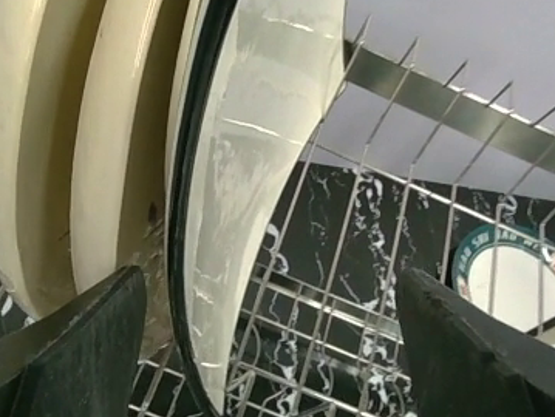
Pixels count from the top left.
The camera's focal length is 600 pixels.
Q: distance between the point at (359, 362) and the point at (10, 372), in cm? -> 58.5 centimeters
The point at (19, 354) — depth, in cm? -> 8.9 centimeters
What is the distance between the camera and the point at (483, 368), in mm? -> 90 millimeters
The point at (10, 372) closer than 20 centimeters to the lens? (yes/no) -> yes
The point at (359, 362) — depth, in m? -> 0.635 meters
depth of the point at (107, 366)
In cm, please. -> 11.1 centimeters
